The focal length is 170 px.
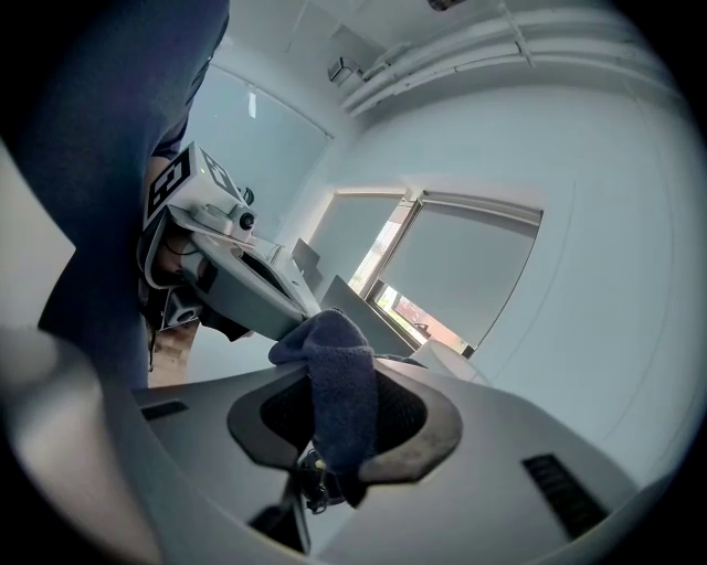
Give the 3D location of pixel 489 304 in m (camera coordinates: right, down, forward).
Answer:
(0.590, 0.106, 0.598)

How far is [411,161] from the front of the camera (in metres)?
0.99

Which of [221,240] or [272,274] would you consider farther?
[272,274]

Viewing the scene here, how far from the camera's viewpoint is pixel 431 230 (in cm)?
94.9

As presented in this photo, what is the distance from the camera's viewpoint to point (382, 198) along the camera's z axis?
1.33 m

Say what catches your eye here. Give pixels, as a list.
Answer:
- cloth (337, 392)

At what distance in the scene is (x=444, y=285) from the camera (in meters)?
0.79

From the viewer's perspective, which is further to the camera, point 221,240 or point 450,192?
point 450,192

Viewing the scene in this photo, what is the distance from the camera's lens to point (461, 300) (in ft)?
2.30

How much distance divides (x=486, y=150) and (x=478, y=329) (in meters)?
0.90

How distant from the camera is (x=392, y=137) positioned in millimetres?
1316

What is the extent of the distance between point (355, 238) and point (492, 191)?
3.390 ft

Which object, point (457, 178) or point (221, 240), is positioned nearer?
point (221, 240)

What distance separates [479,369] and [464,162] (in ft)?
3.14

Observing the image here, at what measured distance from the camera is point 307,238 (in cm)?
227.5

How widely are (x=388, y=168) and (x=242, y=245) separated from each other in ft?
4.56

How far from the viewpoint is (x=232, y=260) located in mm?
91

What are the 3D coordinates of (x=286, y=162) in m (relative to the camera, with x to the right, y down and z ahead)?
(-0.851, -1.503, 1.803)
